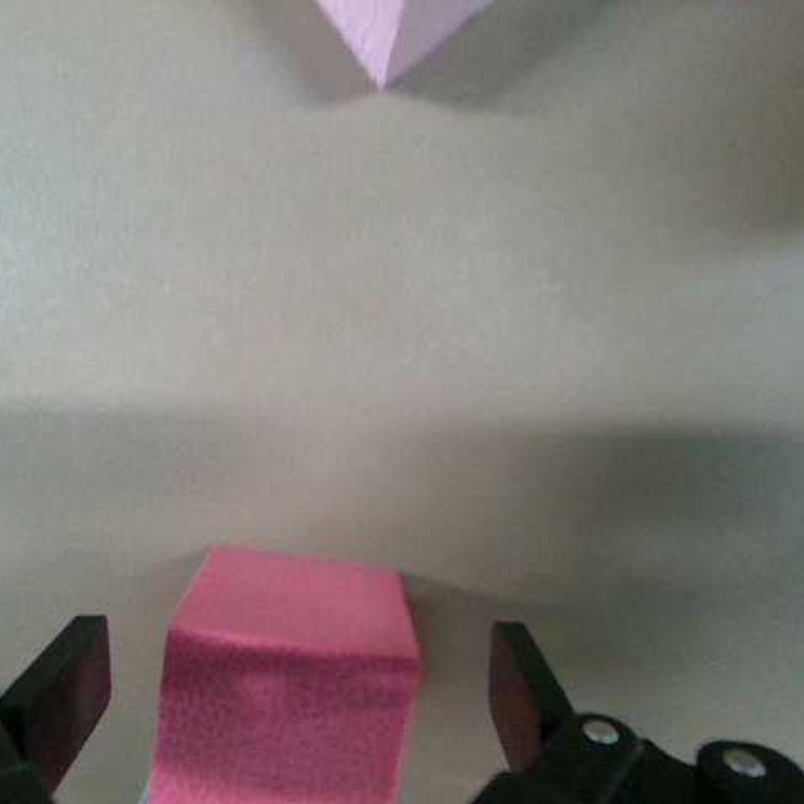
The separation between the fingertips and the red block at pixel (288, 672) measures 15 mm.
